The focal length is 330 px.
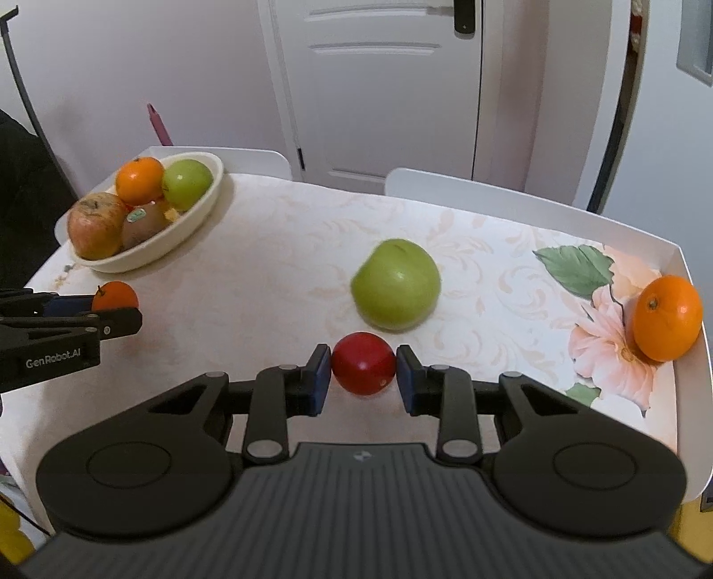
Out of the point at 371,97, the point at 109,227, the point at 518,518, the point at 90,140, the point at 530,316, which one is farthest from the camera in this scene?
the point at 371,97

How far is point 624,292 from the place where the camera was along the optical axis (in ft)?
0.651

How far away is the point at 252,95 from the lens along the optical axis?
110.8 centimetres

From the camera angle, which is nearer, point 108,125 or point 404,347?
point 404,347

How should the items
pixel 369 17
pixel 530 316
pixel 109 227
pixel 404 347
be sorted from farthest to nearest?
1. pixel 369 17
2. pixel 109 227
3. pixel 530 316
4. pixel 404 347

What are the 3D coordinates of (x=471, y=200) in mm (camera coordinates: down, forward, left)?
(-63, 259, -91)

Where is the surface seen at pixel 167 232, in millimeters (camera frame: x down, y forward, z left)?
(-38, 247, 165)

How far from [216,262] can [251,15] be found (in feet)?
3.945

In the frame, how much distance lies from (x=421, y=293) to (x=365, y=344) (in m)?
0.052

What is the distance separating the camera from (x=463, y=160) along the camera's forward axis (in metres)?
1.114

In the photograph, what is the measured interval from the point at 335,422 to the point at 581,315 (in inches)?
7.07

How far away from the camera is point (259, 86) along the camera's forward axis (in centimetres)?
111.8

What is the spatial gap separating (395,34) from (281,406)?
1149 mm

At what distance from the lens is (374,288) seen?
18.3 cm

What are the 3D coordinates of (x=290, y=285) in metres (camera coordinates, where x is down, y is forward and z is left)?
(0.006, 0.238, 0.051)

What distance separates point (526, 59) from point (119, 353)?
3.709 ft

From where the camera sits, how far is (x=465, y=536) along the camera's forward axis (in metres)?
0.035

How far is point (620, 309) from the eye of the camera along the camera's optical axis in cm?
19.4

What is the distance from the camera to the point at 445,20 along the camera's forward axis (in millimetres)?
769

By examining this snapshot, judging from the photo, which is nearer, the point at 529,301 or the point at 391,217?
the point at 529,301

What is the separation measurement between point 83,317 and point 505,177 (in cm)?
122.8

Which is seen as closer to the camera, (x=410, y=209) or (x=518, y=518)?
(x=518, y=518)

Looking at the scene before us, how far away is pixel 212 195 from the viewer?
0.939 ft
